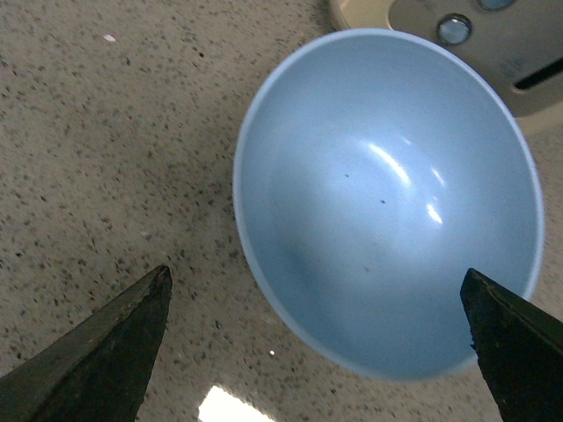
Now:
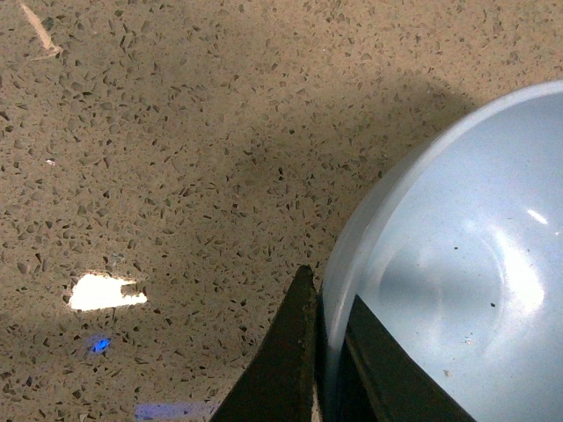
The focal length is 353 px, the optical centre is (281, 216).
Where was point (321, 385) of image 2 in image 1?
on the gripper
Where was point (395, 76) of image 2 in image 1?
out of view
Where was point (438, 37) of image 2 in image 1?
out of view
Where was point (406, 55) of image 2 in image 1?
out of view
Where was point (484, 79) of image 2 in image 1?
out of view
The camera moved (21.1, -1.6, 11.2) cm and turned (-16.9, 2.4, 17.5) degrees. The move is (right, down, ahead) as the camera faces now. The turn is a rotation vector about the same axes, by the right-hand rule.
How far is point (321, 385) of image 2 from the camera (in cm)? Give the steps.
In image 1: it moves with the camera, so can't triangulate
Estimated depth ≈ 7.4 cm
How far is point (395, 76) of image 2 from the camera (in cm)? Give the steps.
In image 1: out of view, so can't triangulate
Estimated depth ≈ 14.1 cm
